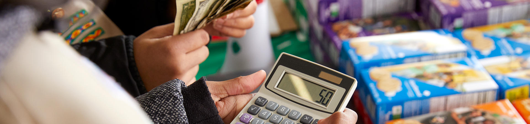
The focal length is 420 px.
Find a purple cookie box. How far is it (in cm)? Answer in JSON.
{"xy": [336, 42], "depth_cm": 63.0}
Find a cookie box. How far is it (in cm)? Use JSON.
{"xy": [399, 49], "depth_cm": 56.6}
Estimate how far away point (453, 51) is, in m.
0.556
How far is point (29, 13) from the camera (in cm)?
19.1
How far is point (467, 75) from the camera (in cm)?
51.2
